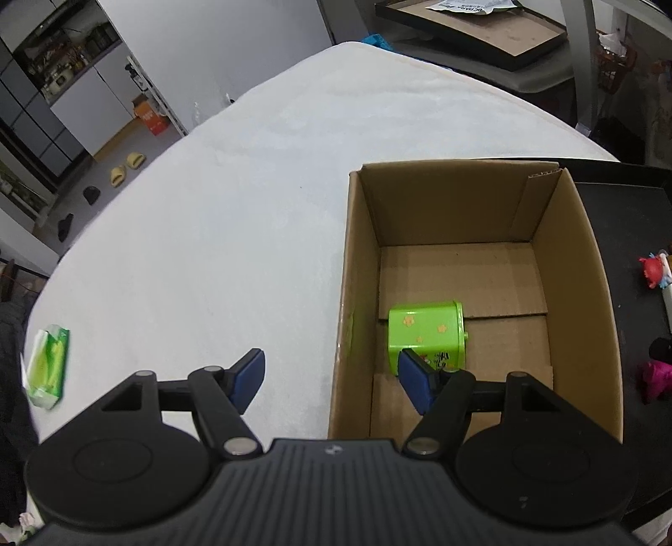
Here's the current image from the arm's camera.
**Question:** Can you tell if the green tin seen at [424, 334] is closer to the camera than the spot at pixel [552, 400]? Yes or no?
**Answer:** No.

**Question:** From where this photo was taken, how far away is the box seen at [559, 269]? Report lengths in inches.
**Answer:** 7.1 inches.

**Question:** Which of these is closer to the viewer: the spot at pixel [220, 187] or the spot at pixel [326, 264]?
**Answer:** The spot at pixel [326, 264].

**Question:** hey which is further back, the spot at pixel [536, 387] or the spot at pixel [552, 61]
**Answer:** The spot at pixel [552, 61].

